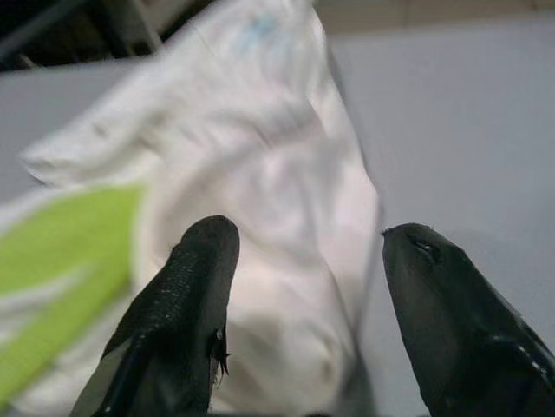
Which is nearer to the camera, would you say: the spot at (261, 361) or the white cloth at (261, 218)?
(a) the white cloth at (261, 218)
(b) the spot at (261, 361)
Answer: b
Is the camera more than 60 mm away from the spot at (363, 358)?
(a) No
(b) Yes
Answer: b
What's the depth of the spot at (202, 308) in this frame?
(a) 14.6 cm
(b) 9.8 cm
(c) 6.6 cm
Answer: c
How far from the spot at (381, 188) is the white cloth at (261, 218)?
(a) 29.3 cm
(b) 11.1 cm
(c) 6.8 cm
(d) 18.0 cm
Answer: c
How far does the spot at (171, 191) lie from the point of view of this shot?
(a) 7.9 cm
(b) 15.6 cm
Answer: b
